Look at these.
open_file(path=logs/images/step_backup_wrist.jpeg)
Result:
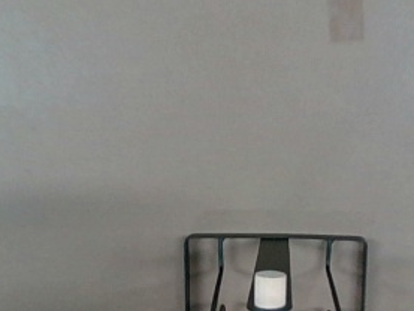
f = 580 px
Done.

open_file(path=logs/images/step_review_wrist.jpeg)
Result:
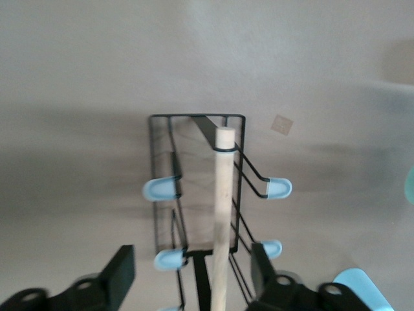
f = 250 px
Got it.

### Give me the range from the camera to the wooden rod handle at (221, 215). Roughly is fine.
Approximately 20 cm

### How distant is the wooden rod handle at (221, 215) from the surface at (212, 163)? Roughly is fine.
Approximately 18 cm

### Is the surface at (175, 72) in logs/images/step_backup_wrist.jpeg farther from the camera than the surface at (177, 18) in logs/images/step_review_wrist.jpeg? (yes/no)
Yes

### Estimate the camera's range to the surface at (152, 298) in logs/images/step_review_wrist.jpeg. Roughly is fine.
Approximately 44 cm

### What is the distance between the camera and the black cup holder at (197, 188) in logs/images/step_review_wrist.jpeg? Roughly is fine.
Approximately 39 cm

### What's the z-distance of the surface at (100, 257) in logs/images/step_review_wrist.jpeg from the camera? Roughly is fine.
Approximately 40 cm

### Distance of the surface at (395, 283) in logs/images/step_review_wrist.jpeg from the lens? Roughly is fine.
Approximately 52 cm

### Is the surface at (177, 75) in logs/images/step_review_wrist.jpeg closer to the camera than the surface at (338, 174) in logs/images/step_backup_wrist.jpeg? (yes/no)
Yes

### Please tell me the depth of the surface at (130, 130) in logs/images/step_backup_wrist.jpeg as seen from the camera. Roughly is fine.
Approximately 43 cm

